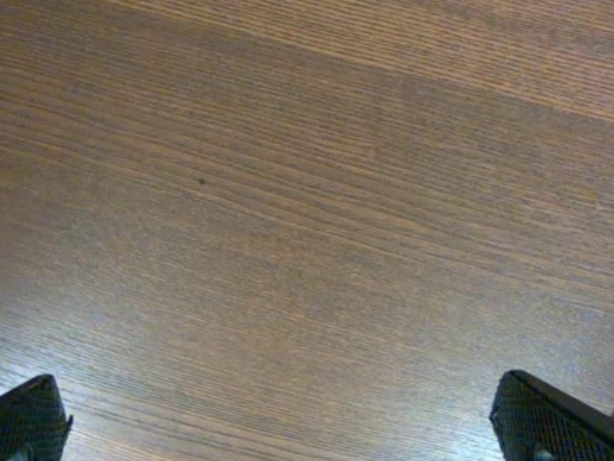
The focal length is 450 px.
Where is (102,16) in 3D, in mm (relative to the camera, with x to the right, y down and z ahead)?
(-128, -134, 278)

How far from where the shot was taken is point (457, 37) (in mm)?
266

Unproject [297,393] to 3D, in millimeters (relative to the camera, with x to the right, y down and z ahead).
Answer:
(-6, 105, 290)

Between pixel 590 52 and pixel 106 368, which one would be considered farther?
pixel 106 368

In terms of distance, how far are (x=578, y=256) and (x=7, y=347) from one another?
1.227 feet

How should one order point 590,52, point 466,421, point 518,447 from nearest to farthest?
point 518,447 → point 590,52 → point 466,421

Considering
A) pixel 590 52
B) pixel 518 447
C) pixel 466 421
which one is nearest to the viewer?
pixel 518 447

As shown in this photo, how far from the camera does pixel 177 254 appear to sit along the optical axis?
28.7 centimetres

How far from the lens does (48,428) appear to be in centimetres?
8.6

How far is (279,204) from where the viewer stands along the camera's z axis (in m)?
0.281

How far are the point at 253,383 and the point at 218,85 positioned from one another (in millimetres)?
190

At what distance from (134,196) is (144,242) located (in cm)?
3.0

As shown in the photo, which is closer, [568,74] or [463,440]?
[568,74]

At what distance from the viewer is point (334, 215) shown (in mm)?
279

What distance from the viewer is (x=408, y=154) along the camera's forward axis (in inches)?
10.76

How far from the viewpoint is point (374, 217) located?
278 millimetres

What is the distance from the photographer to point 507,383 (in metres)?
0.094

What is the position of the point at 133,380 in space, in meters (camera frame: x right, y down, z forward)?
(-0.117, 0.101, 0.297)

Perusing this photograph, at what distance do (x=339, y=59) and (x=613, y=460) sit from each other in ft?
0.811

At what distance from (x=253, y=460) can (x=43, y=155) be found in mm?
243

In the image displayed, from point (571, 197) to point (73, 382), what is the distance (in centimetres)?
33.8

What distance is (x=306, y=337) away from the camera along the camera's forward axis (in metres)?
0.287
